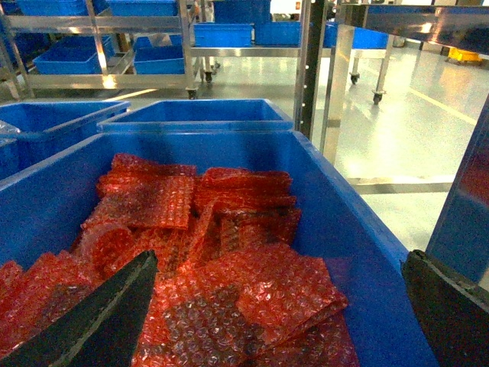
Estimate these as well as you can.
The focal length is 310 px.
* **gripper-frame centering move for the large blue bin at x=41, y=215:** 24.7 cm left, then 12.7 cm down.
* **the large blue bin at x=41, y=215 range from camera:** 34.3 cm.
